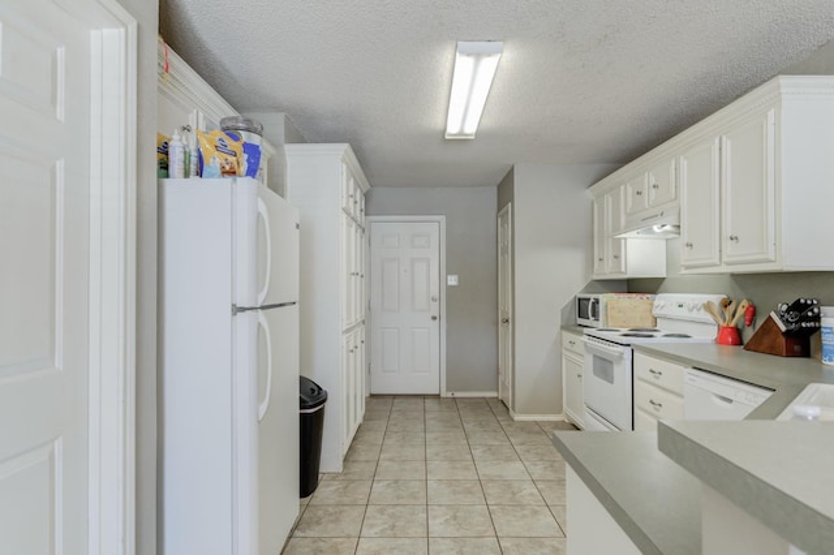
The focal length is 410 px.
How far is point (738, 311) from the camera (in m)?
2.480
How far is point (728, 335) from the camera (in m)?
2.510
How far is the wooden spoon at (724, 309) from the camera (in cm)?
259.7
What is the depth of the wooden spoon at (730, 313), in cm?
254.3
